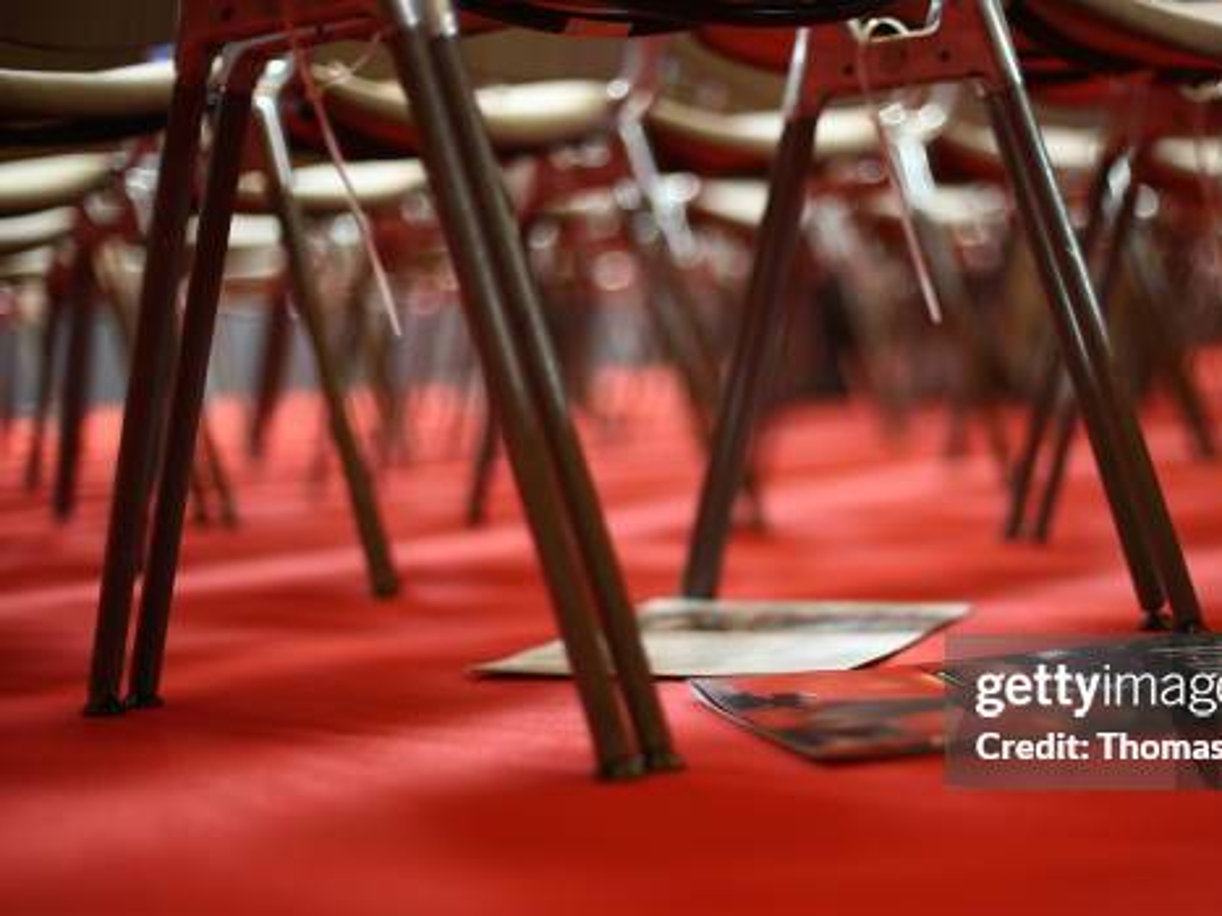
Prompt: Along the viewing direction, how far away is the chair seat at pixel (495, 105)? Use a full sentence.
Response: The camera is separated from the chair seat at pixel (495, 105) by 255.9 centimetres.

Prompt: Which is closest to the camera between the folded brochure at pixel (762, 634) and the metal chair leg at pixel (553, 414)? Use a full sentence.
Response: Comparing how far the folded brochure at pixel (762, 634) and the metal chair leg at pixel (553, 414) are from the camera, the nearer is the metal chair leg.

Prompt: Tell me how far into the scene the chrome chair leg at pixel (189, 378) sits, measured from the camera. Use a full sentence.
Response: The estimated depth of the chrome chair leg at pixel (189, 378) from the camera is 173.3 centimetres.

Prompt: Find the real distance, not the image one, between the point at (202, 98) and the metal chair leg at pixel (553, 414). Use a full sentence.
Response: Measured point to point, the point at (202, 98) and the metal chair leg at pixel (553, 414) are 35.2 centimetres apart.

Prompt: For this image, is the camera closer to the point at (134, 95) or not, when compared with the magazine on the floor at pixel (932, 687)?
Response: no

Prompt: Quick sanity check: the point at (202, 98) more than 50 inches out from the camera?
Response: yes

